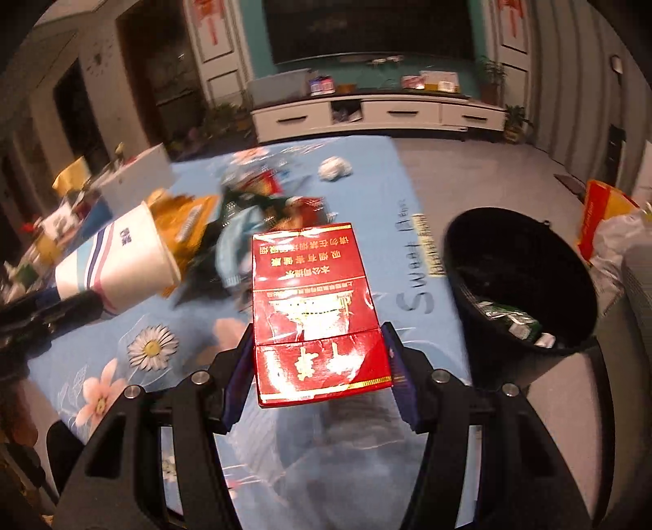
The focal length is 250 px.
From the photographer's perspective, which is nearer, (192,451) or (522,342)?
(192,451)

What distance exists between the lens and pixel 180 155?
262.9cm

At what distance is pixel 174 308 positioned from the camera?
25.1cm

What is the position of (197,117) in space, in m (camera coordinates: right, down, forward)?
(-1.872, -2.198, 2.918)

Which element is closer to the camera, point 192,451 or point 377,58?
point 192,451

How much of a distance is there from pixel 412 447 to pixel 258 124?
2.051m

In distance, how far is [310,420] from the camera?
0.516 feet

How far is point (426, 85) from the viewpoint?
1.535 metres

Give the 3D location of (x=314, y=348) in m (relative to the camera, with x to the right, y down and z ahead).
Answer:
(-0.003, 0.034, 0.100)

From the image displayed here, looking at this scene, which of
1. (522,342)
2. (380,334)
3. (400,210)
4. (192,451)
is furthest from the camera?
(400,210)

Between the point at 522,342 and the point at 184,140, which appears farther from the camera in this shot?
the point at 184,140

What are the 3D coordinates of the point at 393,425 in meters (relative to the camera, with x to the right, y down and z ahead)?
(0.049, 0.112, 0.145)

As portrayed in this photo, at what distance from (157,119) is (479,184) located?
321.0 centimetres

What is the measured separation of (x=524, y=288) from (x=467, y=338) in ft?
0.668

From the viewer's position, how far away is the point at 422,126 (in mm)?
1594

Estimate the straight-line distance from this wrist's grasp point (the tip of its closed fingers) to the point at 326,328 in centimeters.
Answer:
2.6

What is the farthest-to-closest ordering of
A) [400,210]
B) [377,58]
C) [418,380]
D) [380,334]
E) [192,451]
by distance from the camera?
[377,58] > [400,210] > [380,334] > [418,380] > [192,451]

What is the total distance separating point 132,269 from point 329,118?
6.170 feet

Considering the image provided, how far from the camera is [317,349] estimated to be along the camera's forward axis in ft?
0.328

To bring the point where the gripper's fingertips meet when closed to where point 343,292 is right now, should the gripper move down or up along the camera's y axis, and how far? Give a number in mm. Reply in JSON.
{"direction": "up", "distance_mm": 24}

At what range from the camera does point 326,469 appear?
0.423 feet

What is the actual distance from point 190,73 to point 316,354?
4.339 meters

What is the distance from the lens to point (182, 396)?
64mm

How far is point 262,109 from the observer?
1601mm

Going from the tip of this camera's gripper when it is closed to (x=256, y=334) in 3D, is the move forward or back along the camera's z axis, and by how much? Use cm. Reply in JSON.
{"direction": "back", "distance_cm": 2.6}

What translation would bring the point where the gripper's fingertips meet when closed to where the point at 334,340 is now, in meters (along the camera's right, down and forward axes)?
(0.004, -0.005, -0.027)

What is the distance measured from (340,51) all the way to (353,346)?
2151mm
